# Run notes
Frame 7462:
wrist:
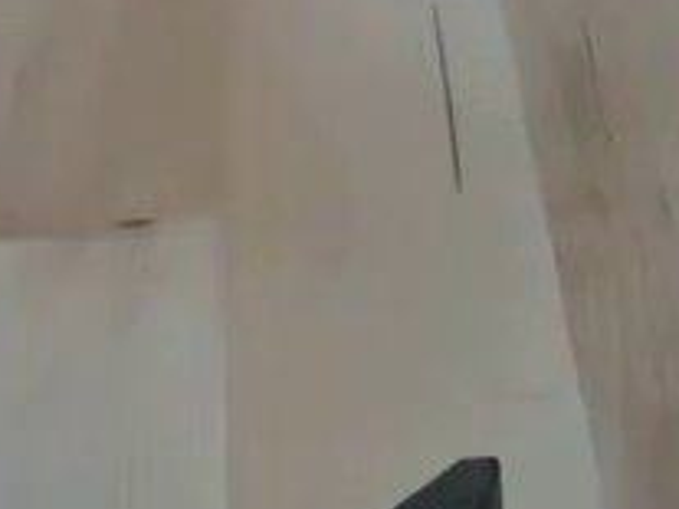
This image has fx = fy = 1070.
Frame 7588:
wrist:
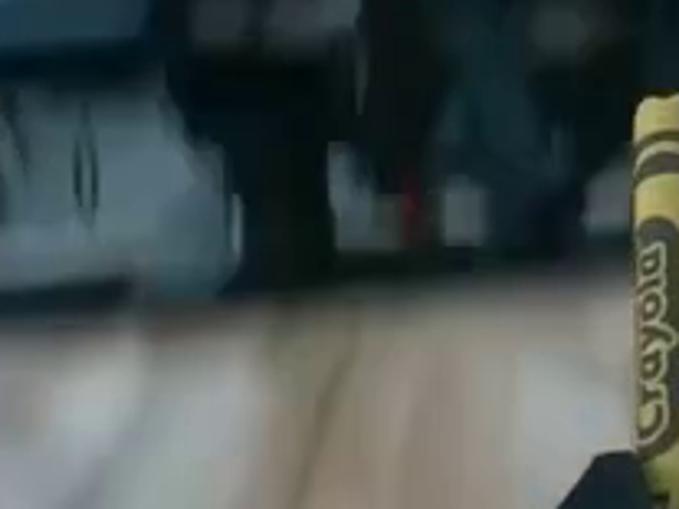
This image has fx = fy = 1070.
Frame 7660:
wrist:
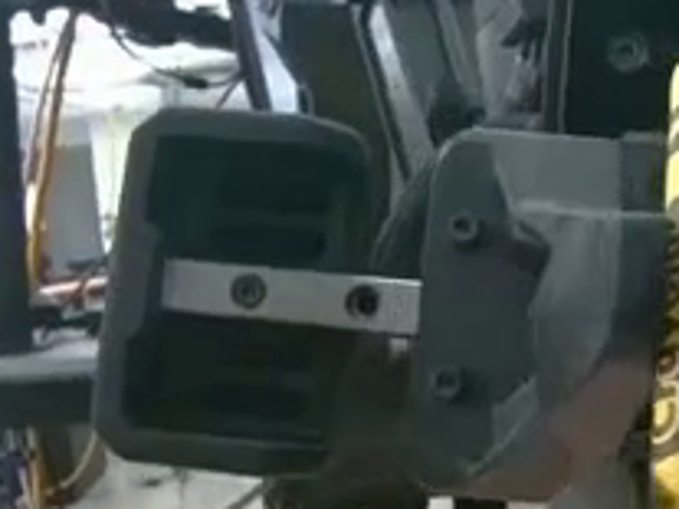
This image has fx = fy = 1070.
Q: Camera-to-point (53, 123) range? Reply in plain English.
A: In camera coordinates, point (53, 123) has a depth of 1164 mm.
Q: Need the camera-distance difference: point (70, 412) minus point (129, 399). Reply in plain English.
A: Taking point (129, 399) as the reference, point (70, 412) is farther away by 838 mm.
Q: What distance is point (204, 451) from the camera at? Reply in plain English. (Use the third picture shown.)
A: Point (204, 451) appears at a camera distance of 190 mm.
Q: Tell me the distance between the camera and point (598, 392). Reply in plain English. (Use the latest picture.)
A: By my estimate, point (598, 392) is 115 mm from the camera.
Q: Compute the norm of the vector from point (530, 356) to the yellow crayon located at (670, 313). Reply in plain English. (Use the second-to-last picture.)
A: The direct distance between point (530, 356) and the yellow crayon located at (670, 313) works out to 399 mm.
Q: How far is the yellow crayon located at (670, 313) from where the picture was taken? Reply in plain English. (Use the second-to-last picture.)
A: From where the picture was taken, the yellow crayon located at (670, 313) is about 103 mm away.
